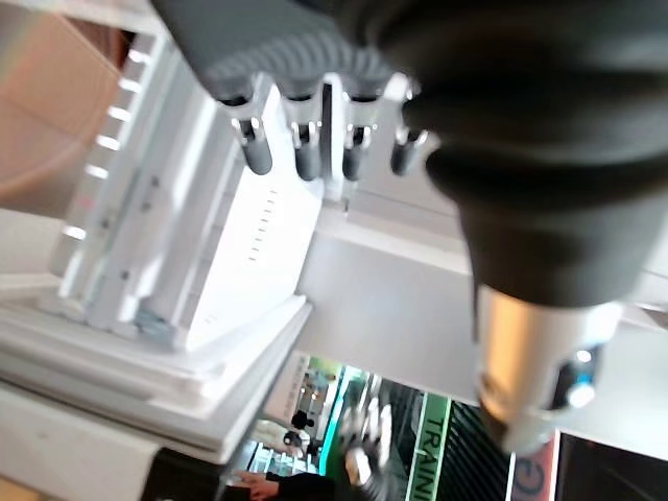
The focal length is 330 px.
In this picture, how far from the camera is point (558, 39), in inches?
1.8 inches.
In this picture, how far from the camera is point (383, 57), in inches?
2.7 inches.
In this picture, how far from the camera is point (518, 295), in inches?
2.9 inches.
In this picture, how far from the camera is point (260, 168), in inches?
6.8 inches.
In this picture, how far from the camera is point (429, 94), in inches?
2.5 inches.
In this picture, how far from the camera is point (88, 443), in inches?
7.1 inches.
